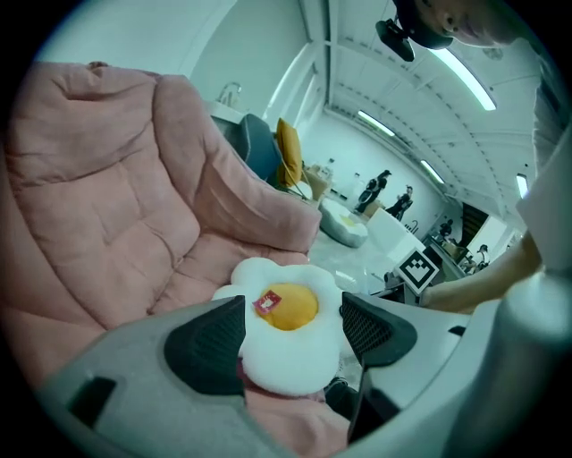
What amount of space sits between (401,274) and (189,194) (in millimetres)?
532

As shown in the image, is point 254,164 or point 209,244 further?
point 254,164

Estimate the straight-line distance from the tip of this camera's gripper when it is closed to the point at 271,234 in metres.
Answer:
0.30

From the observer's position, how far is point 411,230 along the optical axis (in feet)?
8.79

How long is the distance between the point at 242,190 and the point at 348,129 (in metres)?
5.38

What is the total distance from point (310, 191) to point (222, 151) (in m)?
1.00

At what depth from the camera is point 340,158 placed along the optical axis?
175.09 inches

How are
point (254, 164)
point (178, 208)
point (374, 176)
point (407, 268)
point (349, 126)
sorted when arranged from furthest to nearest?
point (374, 176)
point (349, 126)
point (254, 164)
point (178, 208)
point (407, 268)

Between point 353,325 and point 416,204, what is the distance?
21.268 feet

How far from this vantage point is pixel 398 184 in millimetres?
4185

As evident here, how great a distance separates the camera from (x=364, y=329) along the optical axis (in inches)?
2.30

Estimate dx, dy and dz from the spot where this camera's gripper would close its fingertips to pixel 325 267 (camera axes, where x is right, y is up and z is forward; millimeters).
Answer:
(303, -292, 1097)

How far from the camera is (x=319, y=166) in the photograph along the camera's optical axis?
3.02 meters

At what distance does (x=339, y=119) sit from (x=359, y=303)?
5.67m

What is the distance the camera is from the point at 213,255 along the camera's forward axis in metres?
0.35

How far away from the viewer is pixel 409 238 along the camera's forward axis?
1.99m

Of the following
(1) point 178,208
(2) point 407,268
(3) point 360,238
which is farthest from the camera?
(3) point 360,238

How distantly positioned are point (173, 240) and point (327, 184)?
2.96 m

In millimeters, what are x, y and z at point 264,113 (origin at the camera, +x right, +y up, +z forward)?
(-370, 1609, 1490)

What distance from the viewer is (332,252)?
148.2 cm

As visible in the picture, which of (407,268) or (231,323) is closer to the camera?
(231,323)

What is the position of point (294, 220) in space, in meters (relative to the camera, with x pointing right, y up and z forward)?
(0.007, 0.031, 0.407)

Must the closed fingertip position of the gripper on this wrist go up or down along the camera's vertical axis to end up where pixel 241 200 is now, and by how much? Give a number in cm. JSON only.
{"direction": "up", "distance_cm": 13.7}

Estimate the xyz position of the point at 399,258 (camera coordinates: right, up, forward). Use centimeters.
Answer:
(208.0, -54.8, 218.2)

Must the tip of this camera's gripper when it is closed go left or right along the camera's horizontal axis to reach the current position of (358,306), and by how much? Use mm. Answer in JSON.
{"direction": "right", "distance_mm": 30}

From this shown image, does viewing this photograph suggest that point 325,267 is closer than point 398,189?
Yes

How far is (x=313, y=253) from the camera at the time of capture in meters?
1.31
